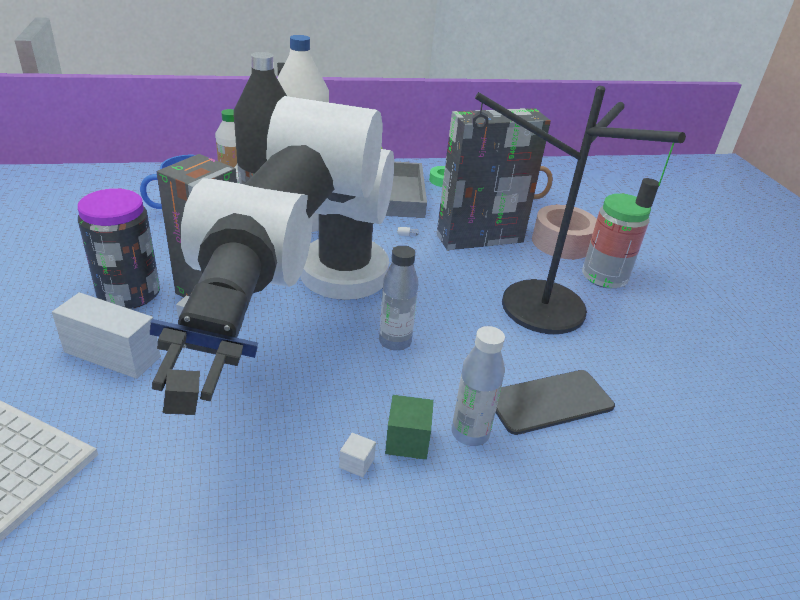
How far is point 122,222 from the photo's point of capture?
833 mm

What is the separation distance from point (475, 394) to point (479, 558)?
16.7 centimetres

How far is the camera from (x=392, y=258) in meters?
0.82

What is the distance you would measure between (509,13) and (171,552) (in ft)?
12.33

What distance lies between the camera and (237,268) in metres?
0.62

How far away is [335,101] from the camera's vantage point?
138.0cm

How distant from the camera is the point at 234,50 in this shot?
3300mm

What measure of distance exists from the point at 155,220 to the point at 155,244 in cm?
7.9

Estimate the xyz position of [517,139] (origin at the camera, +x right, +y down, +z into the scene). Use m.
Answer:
(0.184, -0.252, 1.015)

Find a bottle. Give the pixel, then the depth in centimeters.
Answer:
(399, 300), 83.4 centimeters

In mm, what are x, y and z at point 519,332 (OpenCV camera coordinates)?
(173, 47, 938)

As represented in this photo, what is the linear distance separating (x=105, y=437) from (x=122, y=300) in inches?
9.18

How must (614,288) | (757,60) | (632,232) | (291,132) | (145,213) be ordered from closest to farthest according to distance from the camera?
(291,132), (145,213), (632,232), (614,288), (757,60)

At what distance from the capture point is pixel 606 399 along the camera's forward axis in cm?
82.7

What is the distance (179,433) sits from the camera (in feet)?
2.42

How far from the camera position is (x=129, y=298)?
2.935ft

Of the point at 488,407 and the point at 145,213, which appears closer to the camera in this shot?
the point at 488,407

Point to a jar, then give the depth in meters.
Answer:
[615, 241], 0.993 meters

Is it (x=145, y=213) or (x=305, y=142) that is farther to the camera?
(x=145, y=213)
